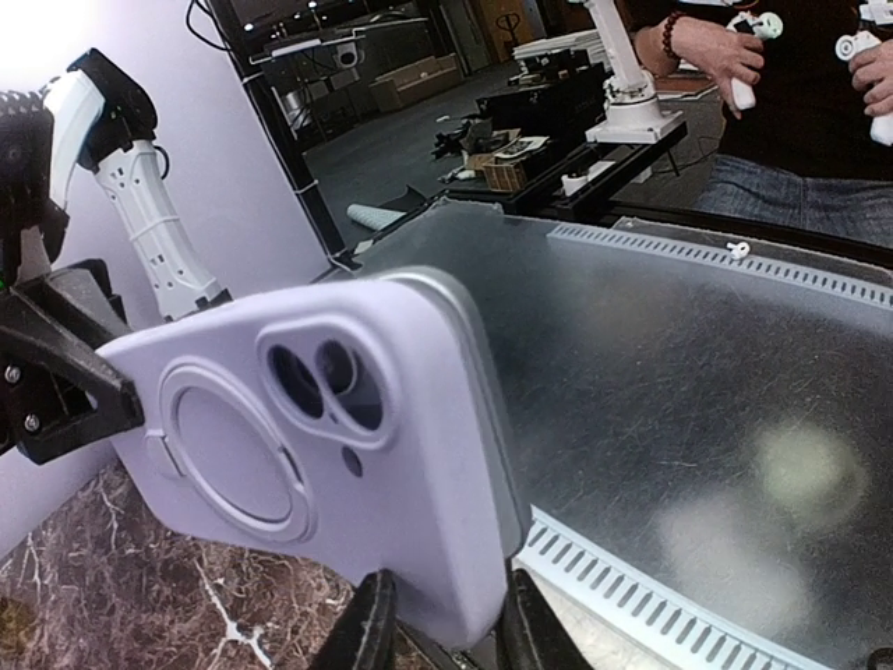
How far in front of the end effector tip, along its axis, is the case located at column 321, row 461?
11 mm
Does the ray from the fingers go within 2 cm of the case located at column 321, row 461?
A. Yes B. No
B.
